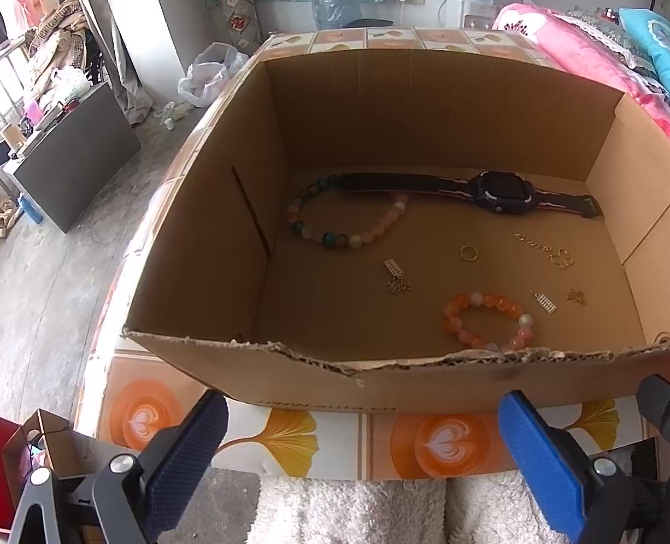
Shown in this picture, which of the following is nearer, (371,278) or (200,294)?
(200,294)

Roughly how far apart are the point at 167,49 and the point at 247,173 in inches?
67.03

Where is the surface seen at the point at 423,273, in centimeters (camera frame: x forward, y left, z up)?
(22.2, -6.0, -0.1)

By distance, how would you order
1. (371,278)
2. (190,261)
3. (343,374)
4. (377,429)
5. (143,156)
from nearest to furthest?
(343,374)
(190,261)
(377,429)
(371,278)
(143,156)

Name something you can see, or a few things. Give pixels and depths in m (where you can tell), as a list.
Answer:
- multicoloured bead bracelet (356, 241)
- gold ring (469, 253)
- tiled-pattern table (338, 444): 0.171 m
- butterfly chain (551, 253)
- dark smartwatch (501, 191): 0.238 m
- open cardboard box (469, 389)

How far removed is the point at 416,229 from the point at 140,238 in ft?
0.82

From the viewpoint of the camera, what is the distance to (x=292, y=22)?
63.83 inches

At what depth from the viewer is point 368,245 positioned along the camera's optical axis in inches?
9.44

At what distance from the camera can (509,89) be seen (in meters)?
0.21

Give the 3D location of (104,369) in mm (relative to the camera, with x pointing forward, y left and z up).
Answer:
(212, 184, -71)

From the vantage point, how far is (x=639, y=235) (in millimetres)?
178

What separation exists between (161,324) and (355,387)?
0.08 m

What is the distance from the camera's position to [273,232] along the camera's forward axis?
0.817 ft

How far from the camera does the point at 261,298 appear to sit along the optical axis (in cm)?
22.8

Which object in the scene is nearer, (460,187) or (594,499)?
(594,499)

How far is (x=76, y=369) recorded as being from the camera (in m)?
0.75

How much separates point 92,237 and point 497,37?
55.00 inches

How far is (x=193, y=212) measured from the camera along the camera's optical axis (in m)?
0.14
